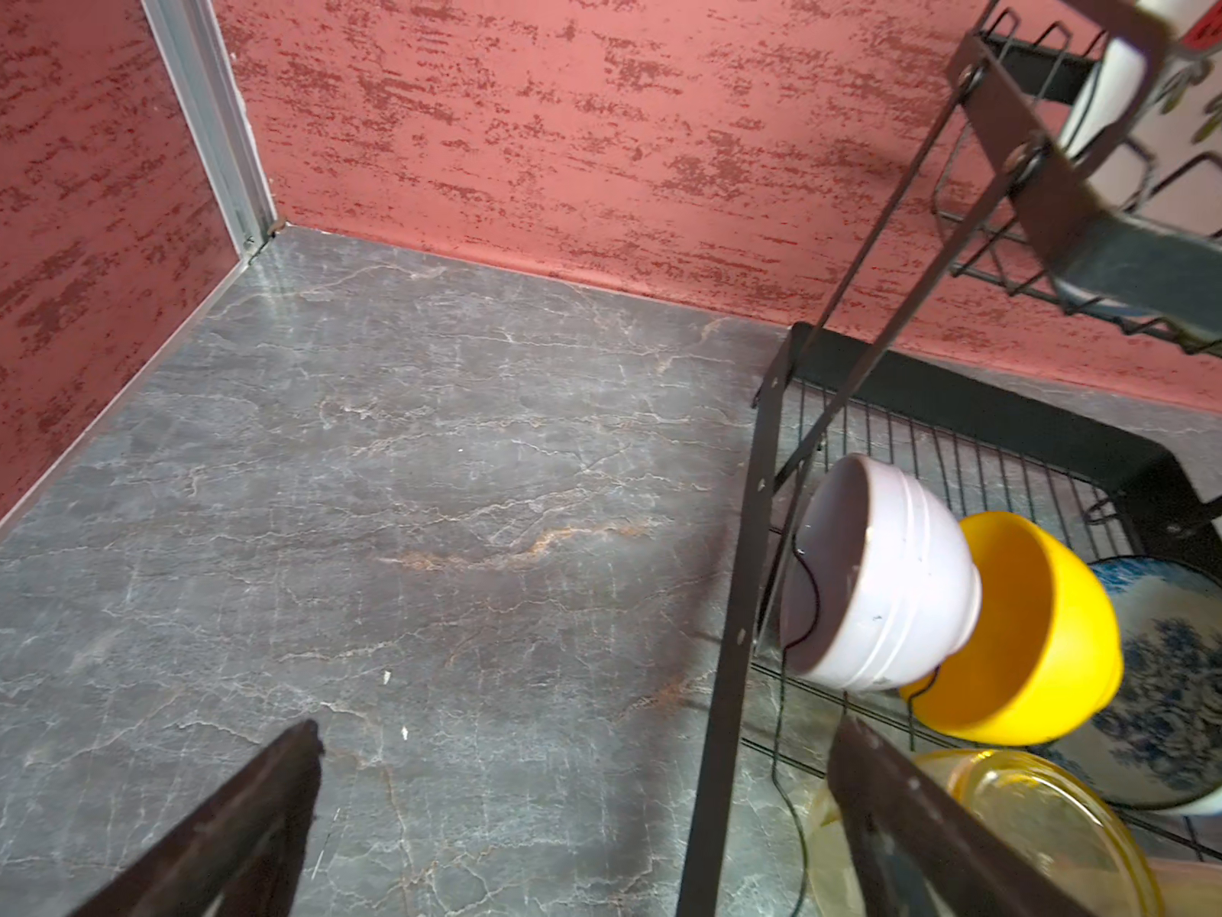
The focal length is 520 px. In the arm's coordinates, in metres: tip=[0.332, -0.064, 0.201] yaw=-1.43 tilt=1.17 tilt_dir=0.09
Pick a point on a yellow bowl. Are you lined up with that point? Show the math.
Yellow bowl: pixel (1035, 673)
Spot straight below the gripper: (515, 856)
Offset right in the picture ≈ 0.208 m
Offset up in the picture ≈ 0.050 m
Picture right, in the arm's axes = (cos(yaw), sin(yaw)) = (cos(-1.43), sin(-1.43)) = (0.140, -0.990)
Picture up, in the arm's axes = (-sin(yaw), cos(yaw)) = (0.990, 0.140)
Move = offset right * picture right + offset up * picture up = 0.208 * (0.140, -0.990) + 0.050 * (0.990, 0.140) = (0.079, -0.199) m
Goal = tip + move = (0.332, -0.064) + (0.079, -0.199) = (0.411, -0.263) m
Distance to move = sqrt(0.079^2 + (-0.199)^2) = 0.214 m
Lined up (within 0.02 m)? 0.214 >= 0.02, so no
